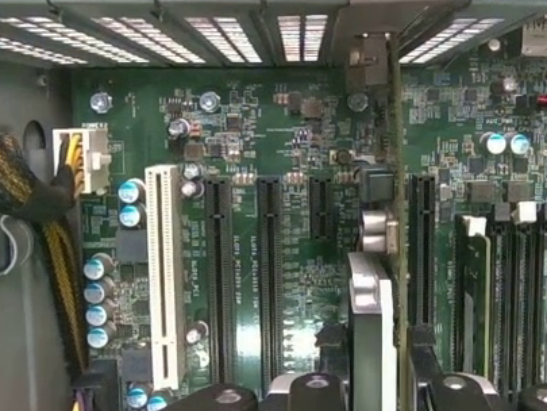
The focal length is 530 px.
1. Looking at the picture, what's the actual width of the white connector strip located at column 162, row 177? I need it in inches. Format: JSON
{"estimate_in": 0.5}
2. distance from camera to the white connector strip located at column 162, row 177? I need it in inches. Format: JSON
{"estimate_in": 7.8}
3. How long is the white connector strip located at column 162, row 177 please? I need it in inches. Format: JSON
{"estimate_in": 3.4}
